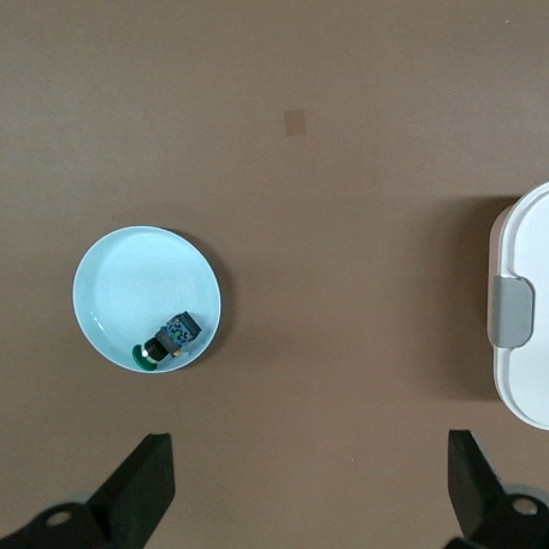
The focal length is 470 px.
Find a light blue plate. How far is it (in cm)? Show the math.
Location: (142, 275)
Edge pixels: (74, 299), (220, 299)
Apparent size = 220 - 74 = 146 px
Physical size ≈ 18.6 cm
Distance from the camera = focal length * physical size / apparent size = 470 * 18.6 / 146 = 59.9 cm
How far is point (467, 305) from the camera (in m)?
0.573
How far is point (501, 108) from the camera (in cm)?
53.5
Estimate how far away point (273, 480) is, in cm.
62.0
